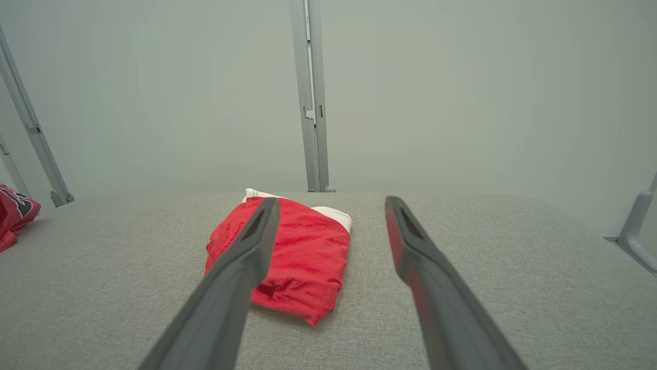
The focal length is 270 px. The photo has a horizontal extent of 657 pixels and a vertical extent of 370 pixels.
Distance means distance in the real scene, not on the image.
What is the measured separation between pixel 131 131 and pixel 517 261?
1.083 meters

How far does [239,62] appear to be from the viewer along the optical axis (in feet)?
2.461

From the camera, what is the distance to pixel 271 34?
28.12 inches

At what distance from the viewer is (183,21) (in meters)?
0.723

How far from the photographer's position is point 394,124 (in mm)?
779

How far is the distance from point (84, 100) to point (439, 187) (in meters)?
1.198

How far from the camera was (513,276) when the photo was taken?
0.304 metres

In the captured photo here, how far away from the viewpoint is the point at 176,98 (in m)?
0.809

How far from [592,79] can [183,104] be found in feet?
3.746

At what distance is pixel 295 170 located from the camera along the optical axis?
85.7 cm

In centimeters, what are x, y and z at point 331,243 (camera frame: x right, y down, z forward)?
(0.3, 7.0, 32.0)

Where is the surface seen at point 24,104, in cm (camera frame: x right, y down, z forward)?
(-106.8, -28.5, 86.0)

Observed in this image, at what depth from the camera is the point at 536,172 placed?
0.781 m

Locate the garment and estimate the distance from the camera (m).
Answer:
(296,260), 0.288 m

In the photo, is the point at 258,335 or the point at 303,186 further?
the point at 303,186

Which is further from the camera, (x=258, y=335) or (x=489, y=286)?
(x=489, y=286)

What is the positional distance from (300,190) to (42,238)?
608 mm

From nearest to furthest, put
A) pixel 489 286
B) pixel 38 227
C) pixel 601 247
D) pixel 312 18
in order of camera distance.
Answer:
pixel 489 286 < pixel 601 247 < pixel 38 227 < pixel 312 18
